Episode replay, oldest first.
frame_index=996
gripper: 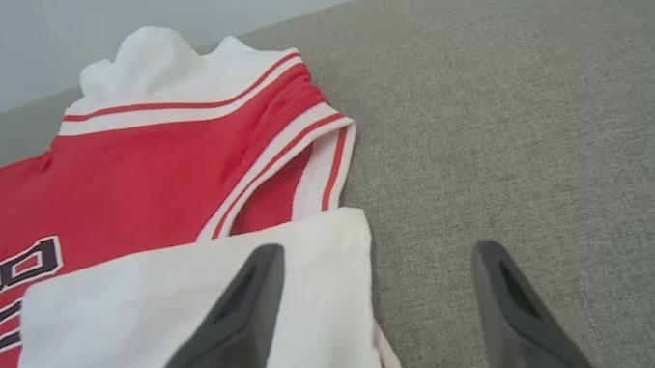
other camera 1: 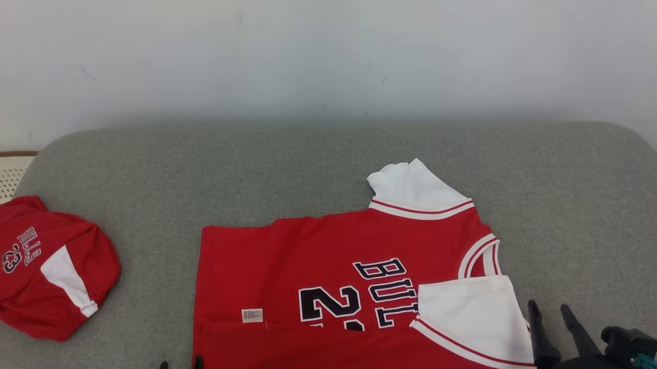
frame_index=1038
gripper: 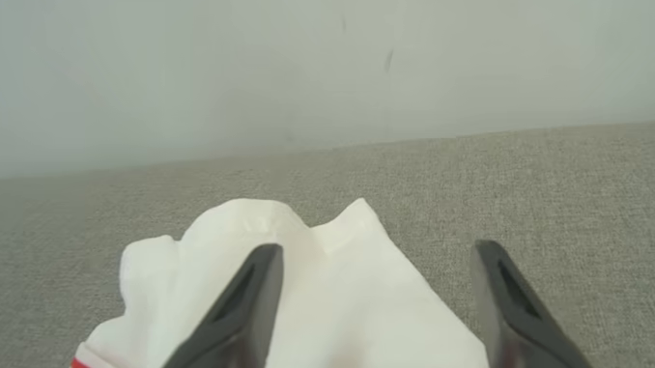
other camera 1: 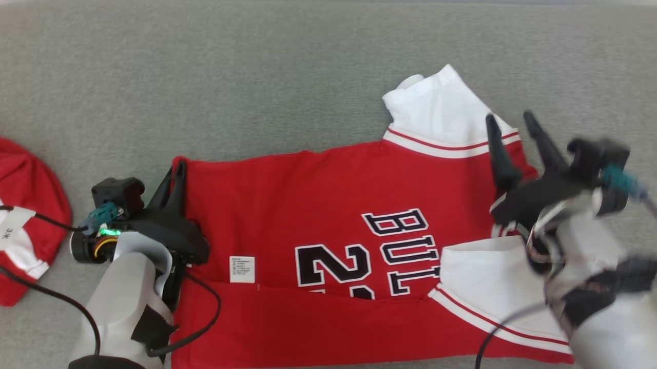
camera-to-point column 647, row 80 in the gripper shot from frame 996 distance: 188 millimeters
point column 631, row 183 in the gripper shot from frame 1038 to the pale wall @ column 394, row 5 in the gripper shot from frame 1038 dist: 245 millimeters
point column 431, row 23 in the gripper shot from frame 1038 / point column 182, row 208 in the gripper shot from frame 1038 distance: 248 millimeters
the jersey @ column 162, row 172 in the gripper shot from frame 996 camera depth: 238 millimeters
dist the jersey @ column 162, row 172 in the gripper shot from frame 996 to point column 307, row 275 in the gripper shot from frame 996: 106 millimeters
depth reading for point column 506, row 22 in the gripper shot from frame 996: 262 millimeters
